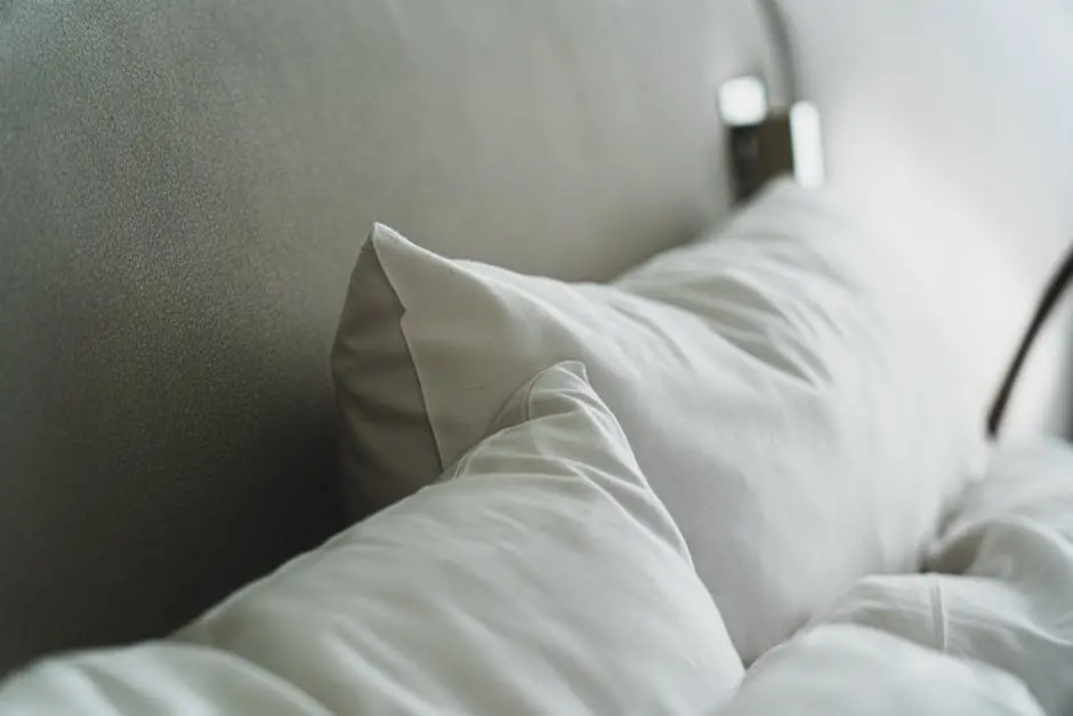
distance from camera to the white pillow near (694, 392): 53in.
